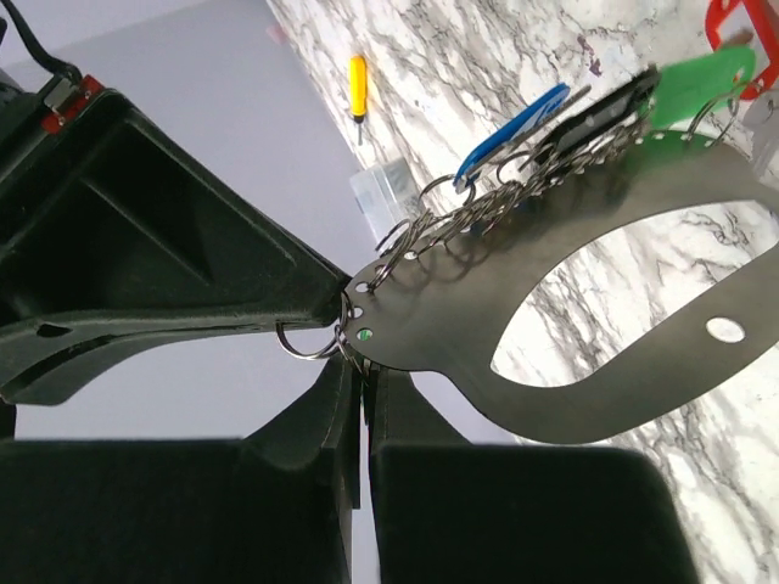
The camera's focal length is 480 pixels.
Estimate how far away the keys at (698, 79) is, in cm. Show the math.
Actual size ≈ 1.8 cm
Opposite edges: (690, 60), (708, 101)
Size in the image = √((708 − 690)² + (101 − 60)²) = 45 px
Distance = focal length × actual size ÷ size in the image = 480 × 1.8 ÷ 45 = 19.2 cm
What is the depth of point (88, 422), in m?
0.630
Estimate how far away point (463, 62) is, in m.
0.373
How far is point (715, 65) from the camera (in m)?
0.185
